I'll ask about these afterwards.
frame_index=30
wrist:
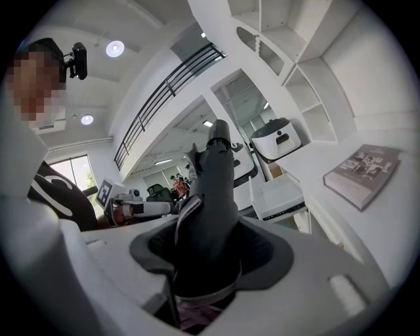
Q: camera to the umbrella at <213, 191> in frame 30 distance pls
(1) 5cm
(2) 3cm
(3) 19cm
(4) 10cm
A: 4
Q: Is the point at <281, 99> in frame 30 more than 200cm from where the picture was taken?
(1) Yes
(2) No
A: 2
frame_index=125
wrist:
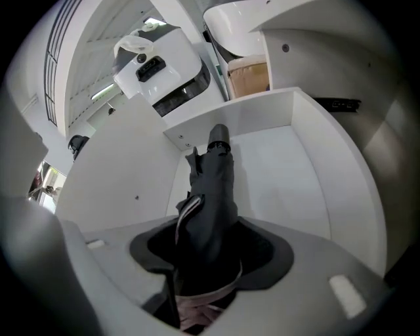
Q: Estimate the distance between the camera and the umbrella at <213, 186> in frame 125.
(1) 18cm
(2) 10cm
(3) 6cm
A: 2
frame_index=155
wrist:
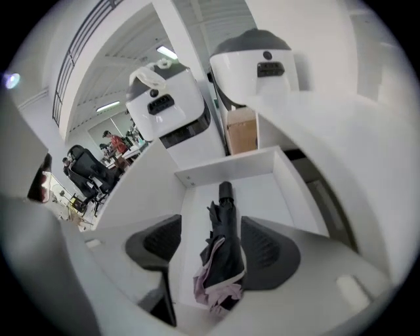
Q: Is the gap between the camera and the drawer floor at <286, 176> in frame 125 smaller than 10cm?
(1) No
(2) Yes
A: 1
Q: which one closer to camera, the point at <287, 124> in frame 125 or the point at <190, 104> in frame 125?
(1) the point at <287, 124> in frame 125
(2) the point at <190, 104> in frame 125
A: 1
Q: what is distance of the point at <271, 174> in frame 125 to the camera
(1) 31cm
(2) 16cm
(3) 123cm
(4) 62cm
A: 2
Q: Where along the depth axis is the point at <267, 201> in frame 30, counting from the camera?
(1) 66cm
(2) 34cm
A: 1
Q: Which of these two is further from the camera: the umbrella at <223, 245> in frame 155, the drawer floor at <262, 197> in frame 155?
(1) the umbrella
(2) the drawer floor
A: 2
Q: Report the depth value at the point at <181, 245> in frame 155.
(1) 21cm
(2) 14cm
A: 1
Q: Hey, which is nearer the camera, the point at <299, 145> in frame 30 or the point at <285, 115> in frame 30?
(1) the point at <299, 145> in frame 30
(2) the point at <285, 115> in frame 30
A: 1
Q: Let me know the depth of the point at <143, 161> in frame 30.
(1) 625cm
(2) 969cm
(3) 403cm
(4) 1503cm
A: 3
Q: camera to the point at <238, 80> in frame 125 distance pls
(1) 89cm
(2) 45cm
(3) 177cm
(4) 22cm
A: 4
